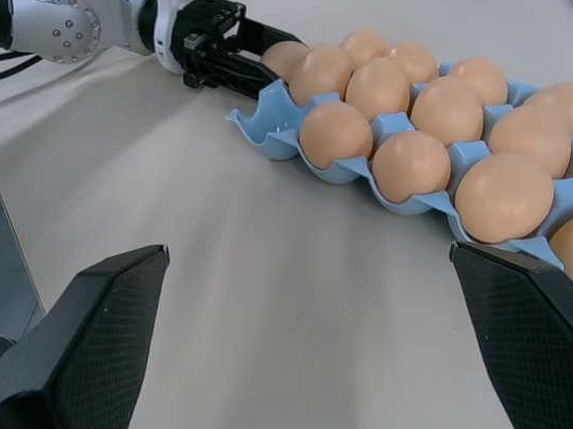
Compute the norm of the vector from pixel 214,248 to pixel 120,285. [cm]
14.9

In the actual world, pixel 346,264 is how far from pixel 551,308? [cm]
14.9

Judging from the image, how far is pixel 132,394 from pixel 107,246? [cm]
16.2

Can you tell how far pixel 551,308 is from the camera? [cm]
6.6

